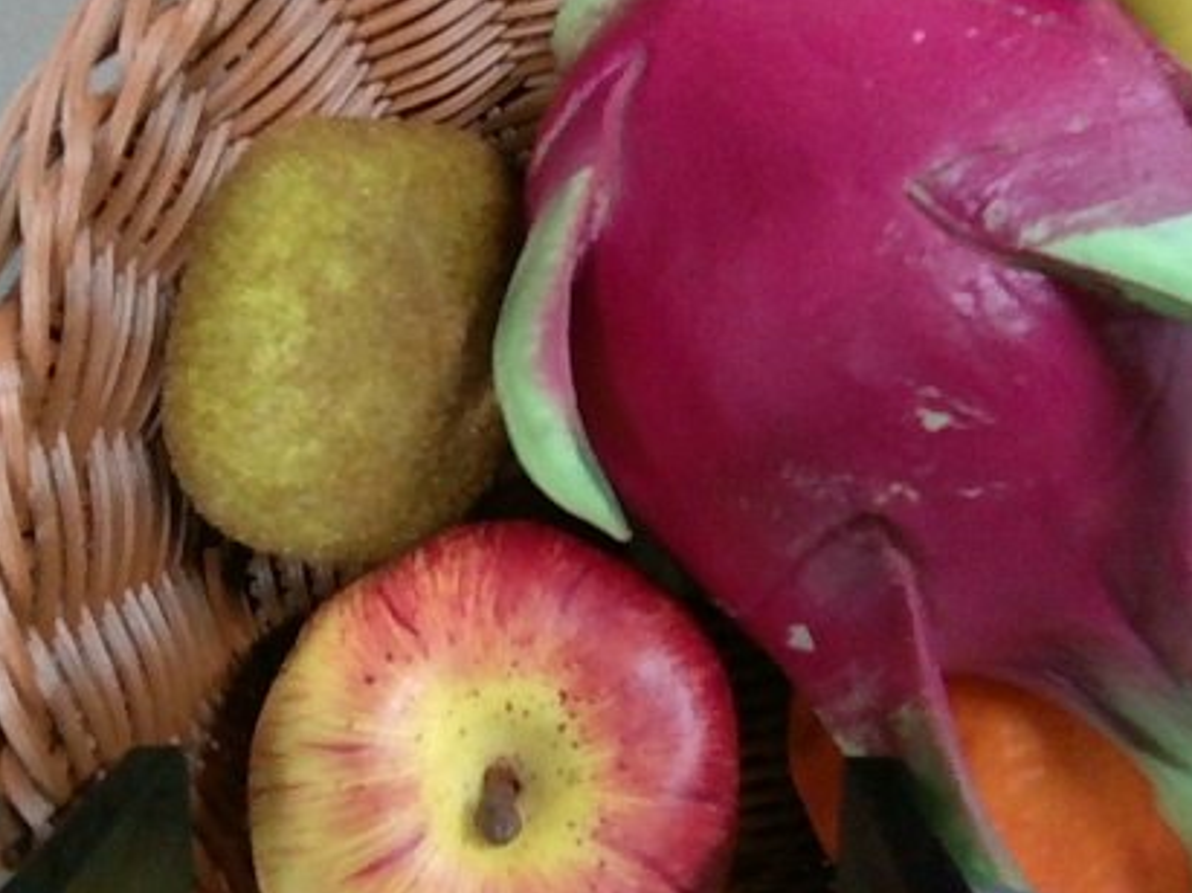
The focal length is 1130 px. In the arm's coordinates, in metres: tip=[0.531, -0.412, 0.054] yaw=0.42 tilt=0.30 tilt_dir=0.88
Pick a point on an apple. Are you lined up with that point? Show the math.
Apple: at (494, 784)
Going straight down, the gripper lands at: (515, 822)
Gap right in the picture: about -0.006 m
Gap up in the picture: about 0.011 m
Picture right, in the arm's axes = (cos(yaw), sin(yaw)) = (cos(0.42), sin(0.42)) = (0.913, 0.408)
Picture up, in the arm's axes = (-sin(yaw), cos(yaw)) = (-0.408, 0.913)
Move = gap right * picture right + gap up * picture up = -0.006 * (0.913, 0.408) + 0.011 * (-0.408, 0.913) = (-0.010, 0.008) m
Target = tip + move = (0.531, -0.412) + (-0.010, 0.008) = (0.521, -0.404) m
Distance to move = sqrt((-0.010)^2 + 0.008^2) = 0.013 m
Lined up (within 0.02 m)? 0.013 < 0.02, so yes
